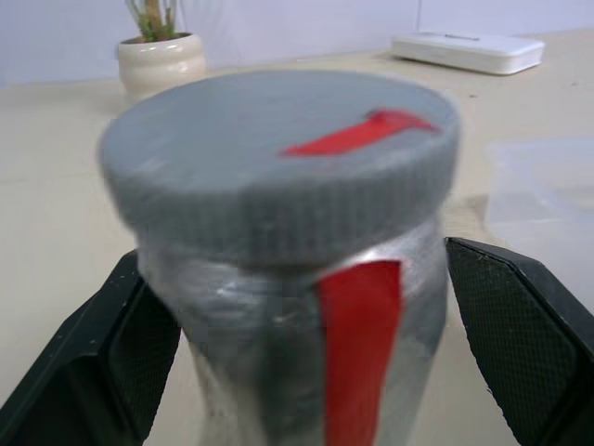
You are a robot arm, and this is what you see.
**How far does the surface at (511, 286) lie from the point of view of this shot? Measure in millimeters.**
71 millimeters

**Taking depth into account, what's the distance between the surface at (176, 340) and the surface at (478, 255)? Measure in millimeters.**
70 millimeters

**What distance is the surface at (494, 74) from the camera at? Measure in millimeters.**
470 millimeters

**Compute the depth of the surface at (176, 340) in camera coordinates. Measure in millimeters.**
80 millimeters

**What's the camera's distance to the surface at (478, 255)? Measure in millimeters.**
83 millimeters

